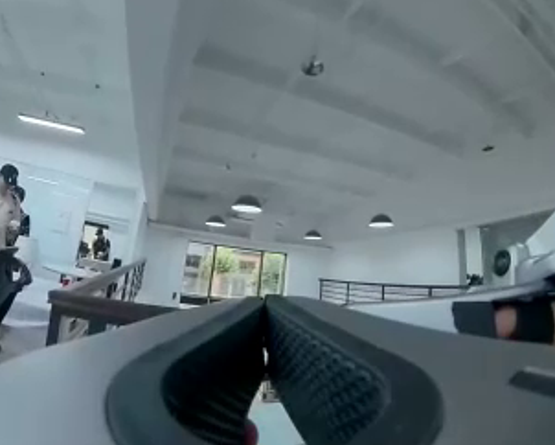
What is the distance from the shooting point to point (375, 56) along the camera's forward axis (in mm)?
2882

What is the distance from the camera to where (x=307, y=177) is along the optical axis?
21.955ft

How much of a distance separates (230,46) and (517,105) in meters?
4.541

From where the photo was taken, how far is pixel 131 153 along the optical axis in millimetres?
5117

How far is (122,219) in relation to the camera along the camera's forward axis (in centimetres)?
525.5

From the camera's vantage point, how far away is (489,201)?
16.026 feet

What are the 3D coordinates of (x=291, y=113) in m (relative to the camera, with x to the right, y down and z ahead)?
(0.236, -1.764, 4.232)

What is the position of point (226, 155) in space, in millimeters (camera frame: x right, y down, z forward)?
(-1114, -1461, 5869)

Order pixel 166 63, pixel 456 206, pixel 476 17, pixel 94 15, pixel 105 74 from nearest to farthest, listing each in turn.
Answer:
pixel 166 63, pixel 476 17, pixel 94 15, pixel 105 74, pixel 456 206

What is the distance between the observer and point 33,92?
12.201 feet

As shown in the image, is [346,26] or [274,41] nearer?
[346,26]

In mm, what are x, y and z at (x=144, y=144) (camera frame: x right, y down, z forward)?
(-1246, -699, 2336)

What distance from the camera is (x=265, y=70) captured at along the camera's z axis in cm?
333.0

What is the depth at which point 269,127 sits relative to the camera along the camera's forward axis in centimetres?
479.1

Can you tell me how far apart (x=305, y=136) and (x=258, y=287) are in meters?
4.909

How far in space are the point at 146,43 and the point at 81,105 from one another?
4.510 metres

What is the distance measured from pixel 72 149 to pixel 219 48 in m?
3.761

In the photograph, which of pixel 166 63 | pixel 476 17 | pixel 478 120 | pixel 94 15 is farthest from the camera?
pixel 478 120

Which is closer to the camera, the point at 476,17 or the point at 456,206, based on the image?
the point at 476,17

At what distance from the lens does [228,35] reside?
8.905ft

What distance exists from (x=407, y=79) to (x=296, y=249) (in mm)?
5550

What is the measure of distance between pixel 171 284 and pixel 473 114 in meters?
8.057

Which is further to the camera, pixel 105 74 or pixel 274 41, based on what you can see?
pixel 105 74
